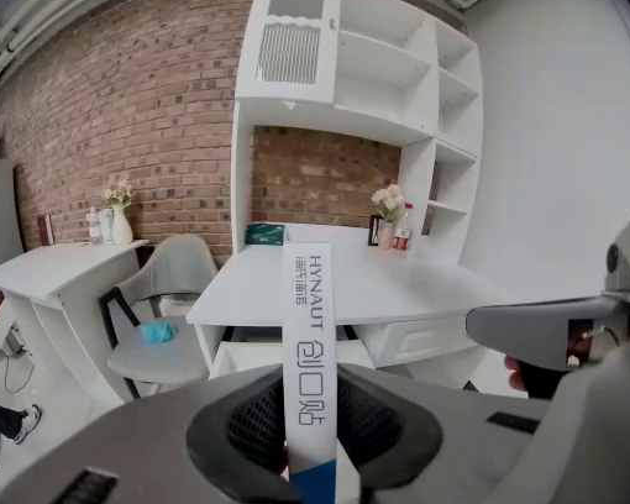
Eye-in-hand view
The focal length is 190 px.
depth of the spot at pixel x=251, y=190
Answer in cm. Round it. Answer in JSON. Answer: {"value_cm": 85}
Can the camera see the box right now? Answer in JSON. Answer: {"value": true}
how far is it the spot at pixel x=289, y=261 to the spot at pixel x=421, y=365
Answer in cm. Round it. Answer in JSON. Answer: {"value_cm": 113}
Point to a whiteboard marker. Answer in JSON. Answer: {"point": null}
